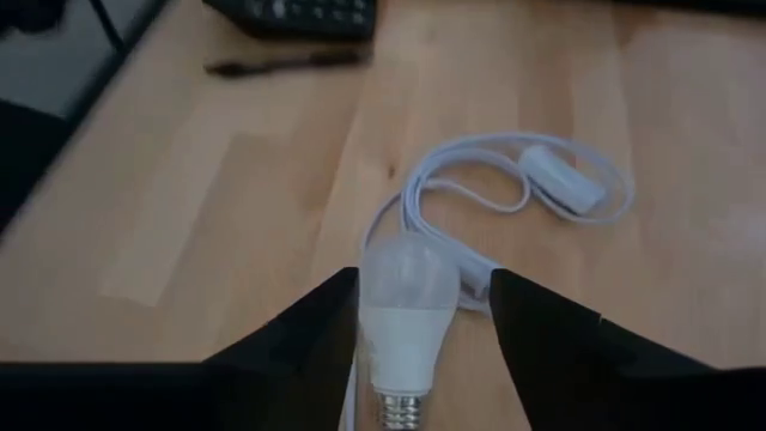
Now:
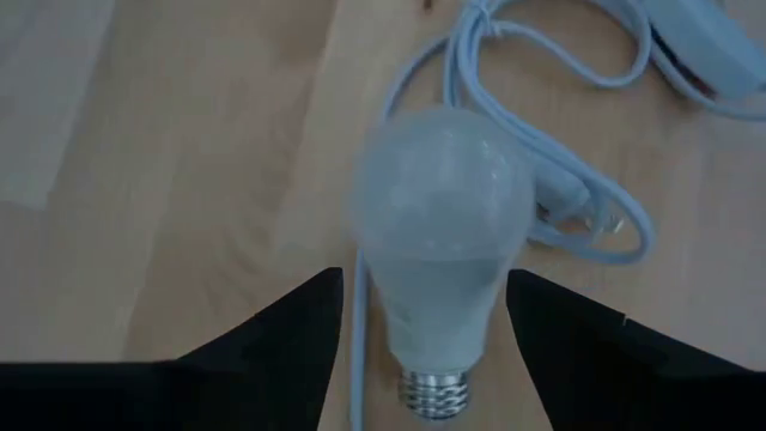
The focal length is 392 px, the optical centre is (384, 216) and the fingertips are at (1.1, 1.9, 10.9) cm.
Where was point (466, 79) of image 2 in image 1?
[411, 215]
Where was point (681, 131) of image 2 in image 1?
[561, 235]
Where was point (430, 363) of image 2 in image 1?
[396, 386]
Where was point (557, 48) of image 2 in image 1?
[470, 192]
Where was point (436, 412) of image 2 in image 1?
[399, 425]
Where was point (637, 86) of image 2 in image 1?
[526, 210]
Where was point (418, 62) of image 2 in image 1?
[384, 208]
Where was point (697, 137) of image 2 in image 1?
[572, 238]
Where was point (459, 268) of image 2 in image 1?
[417, 320]
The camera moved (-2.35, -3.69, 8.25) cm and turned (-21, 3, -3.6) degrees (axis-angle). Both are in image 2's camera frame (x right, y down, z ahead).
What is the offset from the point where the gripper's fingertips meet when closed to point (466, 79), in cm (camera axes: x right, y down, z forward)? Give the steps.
Match in image 1: (411, 215)
Lens distortion: small
With the camera's turn undone = (411, 215) rotated by (21, -3, 3.6) degrees = (396, 66)
Shift in x = 396 − 466 = -70 px
Pixels from centre = 396 − 384 = 12 px
Depth = (focal length × move right − pixels from centre × move ahead) / shift = (392 × (-2.35) − 12 × 8.25) / (-70) = (-921.2 − 99) / (-70) = -1020.2 / (-70) = 14.6 cm
Right of the camera = (x − centre x) × depth / focal length = (466 − 384) × 14.6 / 392 = 3.1 cm
Down from the camera = (y − centre y) × depth / focal length = (79 − 216) × 14.6 / 392 = -5.1 cm
Offset = (right, down, depth) − fingertips = (3.1, -5.1, 14.6) − (1.1, 1.9, 10.9) = (2.0, -7.0, 3.7) cm
Between the fingers? no
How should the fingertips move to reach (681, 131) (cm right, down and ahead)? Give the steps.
Match in image 1: (561, 235)
Lens distortion: small
With the camera's turn undone = (561, 235) rotated by (21, -3, 3.6) degrees = (547, 99)
Shift in x = 547 − 681 = -134 px
Pixels from centre = 547 − 384 = 163 px
Depth = (focal length × move right − pixels from centre × move ahead) / shift = (392 × (-2.35) − 163 × 8.25) / (-134) = (-921.2 − 1344.75) / (-134) = -2265.95 / (-134) = 16.9 cm
Right of the camera ≈ 13.0 cm
Down from the camera ≈ -3.7 cm
Offset = (right, down, depth) − fingertips = (13.0, -3.7, 16.9) − (1.1, 1.9, 10.9) = (11.9, -5.6, 6.0) cm
Between the fingers? no
